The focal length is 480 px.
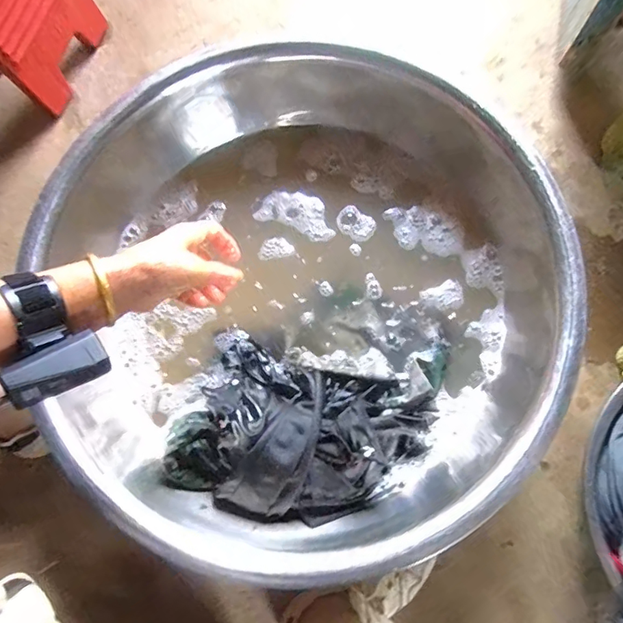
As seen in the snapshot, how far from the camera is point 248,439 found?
1.870 ft

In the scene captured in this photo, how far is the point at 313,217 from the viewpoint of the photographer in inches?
27.37

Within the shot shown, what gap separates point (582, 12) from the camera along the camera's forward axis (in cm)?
72.5

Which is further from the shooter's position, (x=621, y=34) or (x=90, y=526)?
(x=621, y=34)

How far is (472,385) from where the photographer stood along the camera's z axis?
0.639 m

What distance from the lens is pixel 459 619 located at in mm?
651

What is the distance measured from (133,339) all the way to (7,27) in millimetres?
483

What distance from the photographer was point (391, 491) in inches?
23.93

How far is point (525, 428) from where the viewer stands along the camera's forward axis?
53.2cm

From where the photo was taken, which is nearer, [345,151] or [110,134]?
[110,134]

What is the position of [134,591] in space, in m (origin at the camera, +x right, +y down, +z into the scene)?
(-0.245, 0.387, 0.669)

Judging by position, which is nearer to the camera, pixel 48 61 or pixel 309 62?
pixel 309 62

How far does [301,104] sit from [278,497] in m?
0.559

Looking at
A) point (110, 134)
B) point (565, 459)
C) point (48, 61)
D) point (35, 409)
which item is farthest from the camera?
point (48, 61)

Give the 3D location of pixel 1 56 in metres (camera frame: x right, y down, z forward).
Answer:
(-0.442, -0.364, 0.690)

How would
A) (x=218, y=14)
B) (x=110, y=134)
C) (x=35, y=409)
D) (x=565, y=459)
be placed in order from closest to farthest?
1. (x=35, y=409)
2. (x=110, y=134)
3. (x=565, y=459)
4. (x=218, y=14)

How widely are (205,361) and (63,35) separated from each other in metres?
0.594

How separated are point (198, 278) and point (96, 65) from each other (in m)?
0.628

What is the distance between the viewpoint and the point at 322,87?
71.5 cm

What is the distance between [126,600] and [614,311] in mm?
817

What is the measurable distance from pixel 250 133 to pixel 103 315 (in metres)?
0.450

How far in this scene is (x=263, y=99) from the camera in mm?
700

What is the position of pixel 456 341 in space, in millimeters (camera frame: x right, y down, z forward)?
(197, 41, 653)
